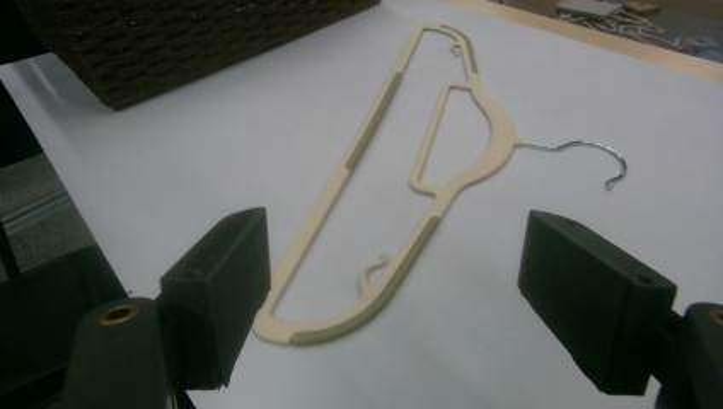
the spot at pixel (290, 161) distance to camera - 296 millimetres
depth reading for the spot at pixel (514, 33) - 439 millimetres
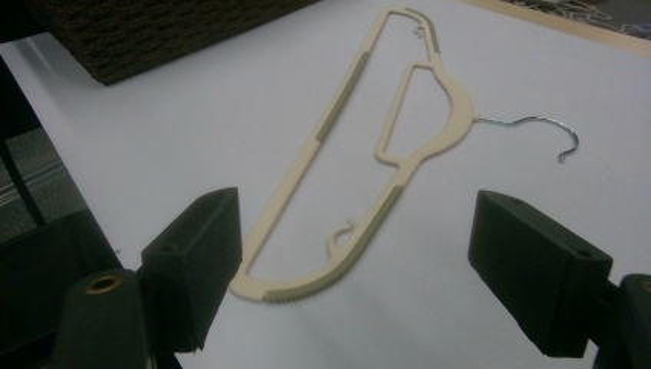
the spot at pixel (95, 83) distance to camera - 349 millimetres
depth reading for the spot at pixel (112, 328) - 52 millimetres
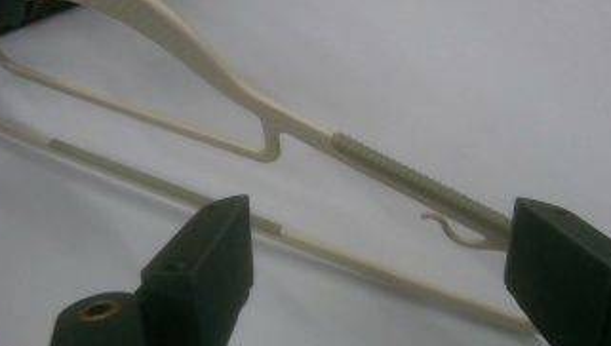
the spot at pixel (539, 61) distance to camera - 292 millimetres
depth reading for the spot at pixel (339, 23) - 330 millimetres
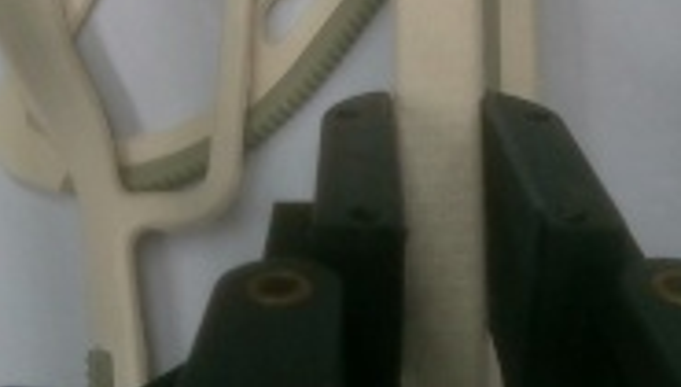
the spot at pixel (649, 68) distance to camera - 147 millimetres
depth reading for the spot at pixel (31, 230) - 178 millimetres
